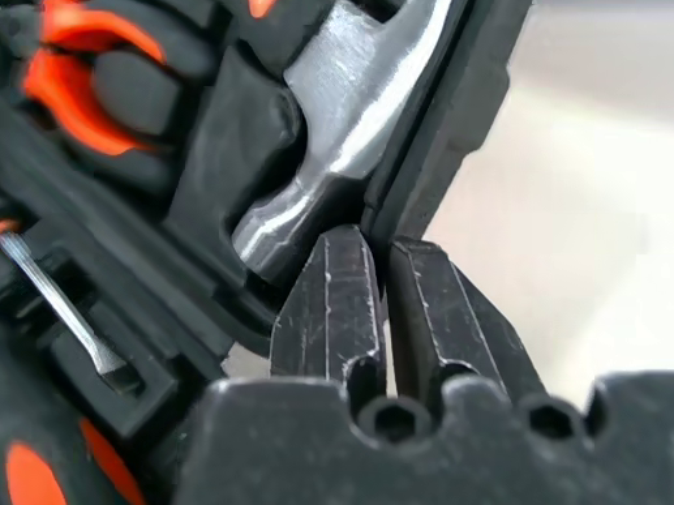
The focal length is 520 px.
[INFO] pixel x=102, y=401/the hammer at x=344, y=116 closer to camera: The hammer at x=344, y=116.
[INFO] pixel x=317, y=52 camera range: 9.1 cm.
[INFO] distant one of pixel x=55, y=364, pixel x=290, y=350: Pixel x=55, y=364.
[INFO] which nearer pixel x=166, y=304 or pixel x=227, y=392: Pixel x=227, y=392.
[INFO] measured depth of pixel x=213, y=0: 10.2 cm.
